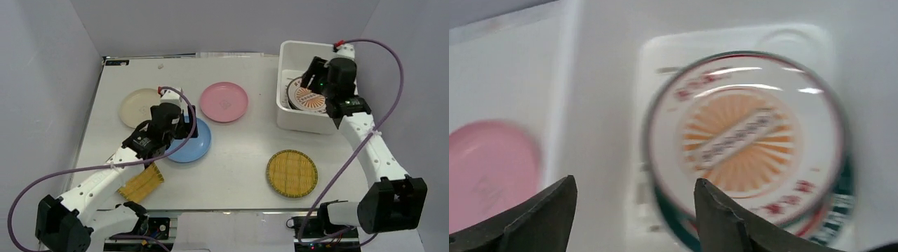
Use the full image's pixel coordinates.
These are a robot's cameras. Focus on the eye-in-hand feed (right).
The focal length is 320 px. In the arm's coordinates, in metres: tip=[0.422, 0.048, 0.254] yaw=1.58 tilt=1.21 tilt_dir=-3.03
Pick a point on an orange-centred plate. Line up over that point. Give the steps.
Orange-centred plate: at (746, 141)
Going straight down, the gripper lands at: (694, 224)
Error right in the image ~ 0.062 m
Error up in the image ~ 0.077 m
Image right, in the arm's axes = (cos(yaw), sin(yaw)) = (cos(1.58), sin(1.58)) = (-0.009, 1.000)
Image up, in the arm's axes = (-sin(yaw), cos(yaw)) = (-1.000, -0.009)
Move = error right * image right + error up * image up = 0.062 * (-0.009, 1.000) + 0.077 * (-1.000, -0.009) = (-0.078, 0.061) m
New position = tip + move = (0.422, 0.048) + (-0.078, 0.061) = (0.344, 0.109) m
Distance to move = sqrt((-0.078)**2 + 0.061**2) = 0.099 m
Lined up already (within 0.02 m)? 0.099 >= 0.02, so no
